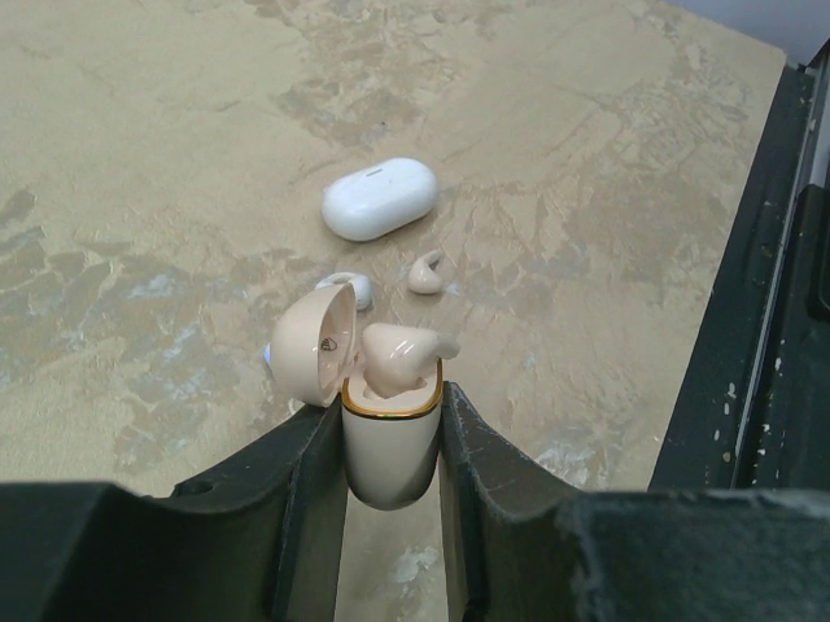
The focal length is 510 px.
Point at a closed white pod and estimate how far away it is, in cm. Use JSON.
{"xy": [379, 198], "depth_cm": 25.9}
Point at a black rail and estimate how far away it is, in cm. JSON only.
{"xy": [765, 324], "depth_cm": 28.6}
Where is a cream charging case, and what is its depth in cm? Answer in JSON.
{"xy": [387, 454], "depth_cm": 10.7}
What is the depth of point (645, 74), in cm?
41.4
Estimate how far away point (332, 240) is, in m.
0.27
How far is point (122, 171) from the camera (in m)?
0.28
